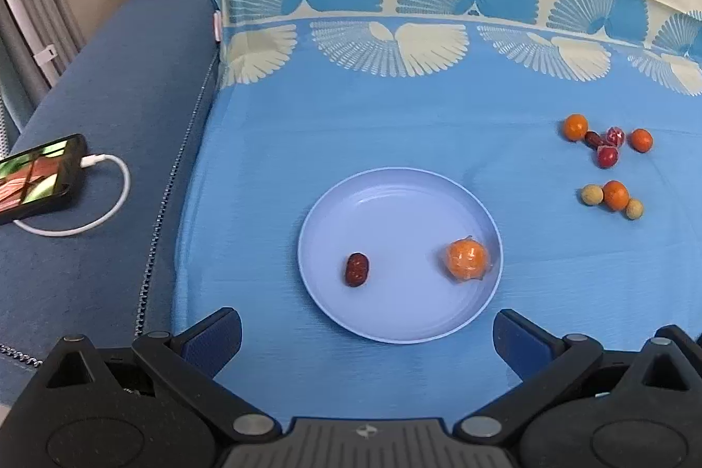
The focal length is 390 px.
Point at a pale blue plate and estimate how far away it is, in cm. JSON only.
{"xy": [400, 216], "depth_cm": 41.6}
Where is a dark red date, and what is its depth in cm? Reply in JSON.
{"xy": [356, 270], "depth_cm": 36.4}
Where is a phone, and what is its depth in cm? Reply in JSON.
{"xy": [41, 179], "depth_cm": 24.0}
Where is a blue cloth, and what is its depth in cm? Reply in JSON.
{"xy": [229, 252], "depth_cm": 39.4}
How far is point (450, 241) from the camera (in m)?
0.397
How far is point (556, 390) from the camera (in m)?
0.069
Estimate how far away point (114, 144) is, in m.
0.314
